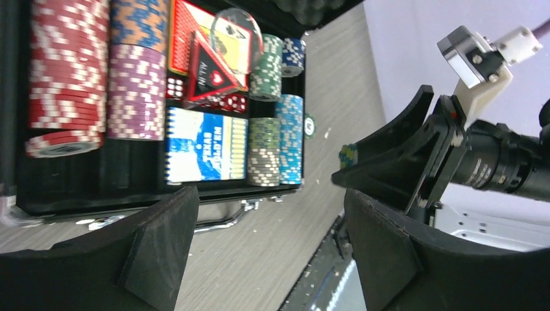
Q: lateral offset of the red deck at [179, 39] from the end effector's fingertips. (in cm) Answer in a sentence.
The horizontal offset in the image from the tool tip to the red deck at [179, 39] is 8.0 centimeters left.

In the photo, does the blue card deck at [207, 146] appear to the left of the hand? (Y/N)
Y.

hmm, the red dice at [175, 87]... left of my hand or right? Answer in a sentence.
Relative to my fingers, the red dice at [175, 87] is on my left.

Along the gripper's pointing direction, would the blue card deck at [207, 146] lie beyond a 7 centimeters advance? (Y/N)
Y.

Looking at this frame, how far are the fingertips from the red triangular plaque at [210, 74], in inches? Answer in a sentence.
Measured at the fingertips, my distance to the red triangular plaque at [210, 74] is 6.1 inches.

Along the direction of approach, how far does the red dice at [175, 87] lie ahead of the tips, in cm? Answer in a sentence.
Along the tool axis, the red dice at [175, 87] sits beyond the tool tip by 11.9 centimeters.

